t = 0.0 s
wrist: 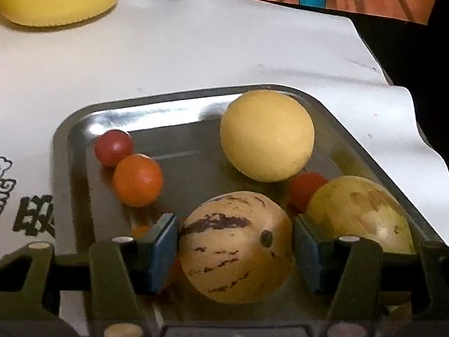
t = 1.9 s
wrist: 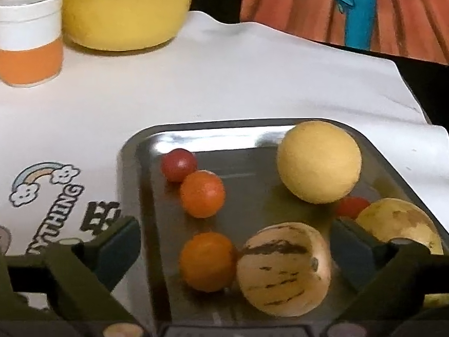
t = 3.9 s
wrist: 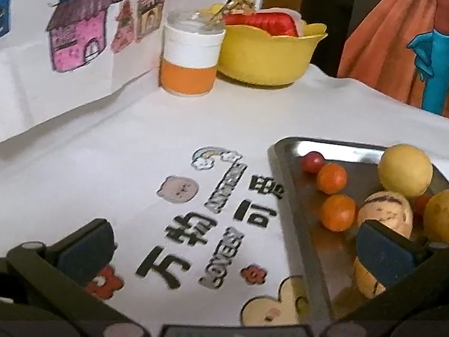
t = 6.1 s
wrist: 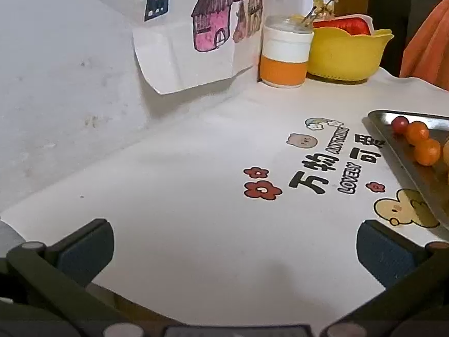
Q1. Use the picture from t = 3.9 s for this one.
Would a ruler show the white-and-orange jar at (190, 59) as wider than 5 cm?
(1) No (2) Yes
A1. (2) Yes

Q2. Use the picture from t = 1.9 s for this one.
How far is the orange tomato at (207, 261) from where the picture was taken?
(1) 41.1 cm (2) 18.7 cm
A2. (2) 18.7 cm

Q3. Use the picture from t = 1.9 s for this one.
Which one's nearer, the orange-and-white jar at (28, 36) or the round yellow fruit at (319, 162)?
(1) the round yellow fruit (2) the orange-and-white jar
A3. (1) the round yellow fruit

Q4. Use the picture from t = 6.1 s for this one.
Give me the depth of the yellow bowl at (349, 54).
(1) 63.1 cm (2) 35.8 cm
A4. (1) 63.1 cm

